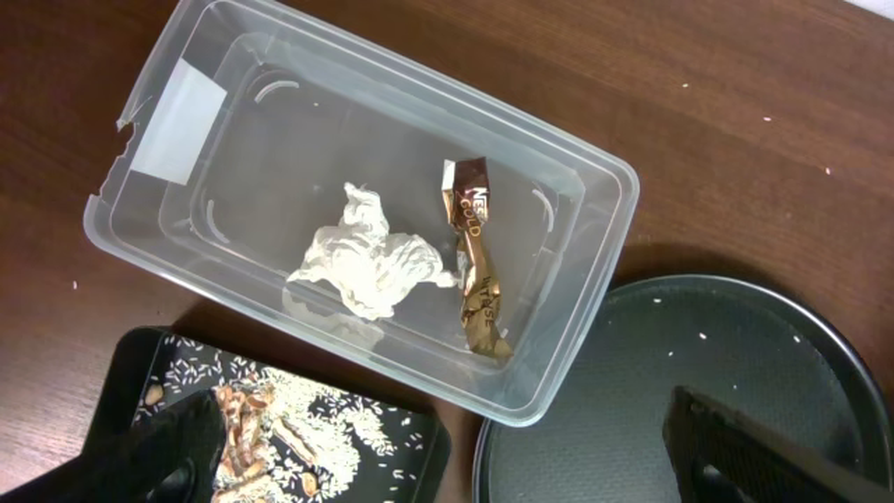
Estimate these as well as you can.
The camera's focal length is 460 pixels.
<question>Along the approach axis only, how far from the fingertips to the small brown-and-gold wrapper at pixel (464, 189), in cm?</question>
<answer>It's 26.4 centimetres.</answer>
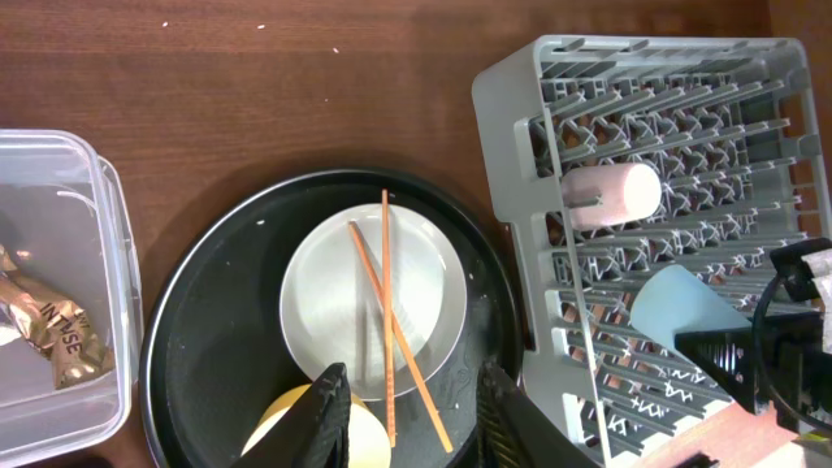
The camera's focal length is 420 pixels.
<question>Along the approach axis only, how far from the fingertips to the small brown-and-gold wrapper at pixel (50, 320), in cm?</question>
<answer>It's 17.0 centimetres.</answer>
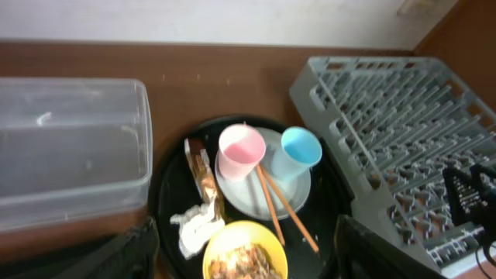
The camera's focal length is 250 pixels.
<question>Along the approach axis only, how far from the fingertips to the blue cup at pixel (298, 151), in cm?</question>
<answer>It's 34.7 centimetres.</answer>
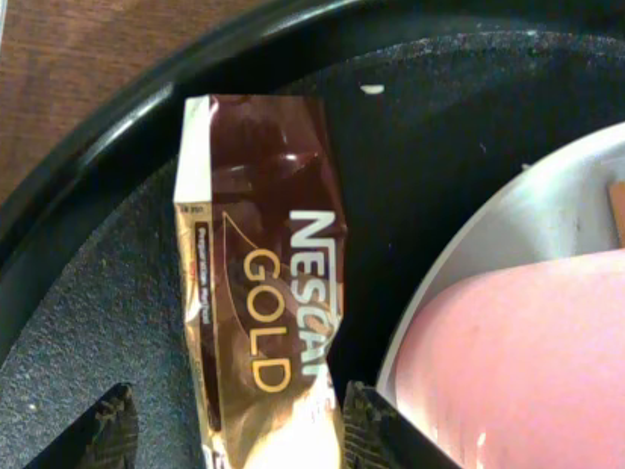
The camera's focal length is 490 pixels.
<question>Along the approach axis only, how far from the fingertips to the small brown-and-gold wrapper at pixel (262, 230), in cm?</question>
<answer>It's 2.3 centimetres.</answer>
